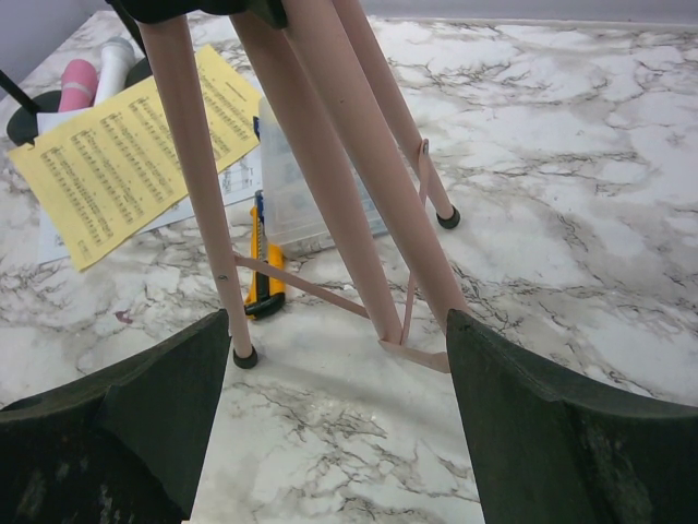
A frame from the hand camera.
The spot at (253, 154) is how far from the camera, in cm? 50.4 cm.
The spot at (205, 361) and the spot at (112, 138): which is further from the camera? The spot at (112, 138).
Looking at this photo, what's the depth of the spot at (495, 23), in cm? 52.8 cm.
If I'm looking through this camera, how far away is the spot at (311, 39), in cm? 9.9 cm.
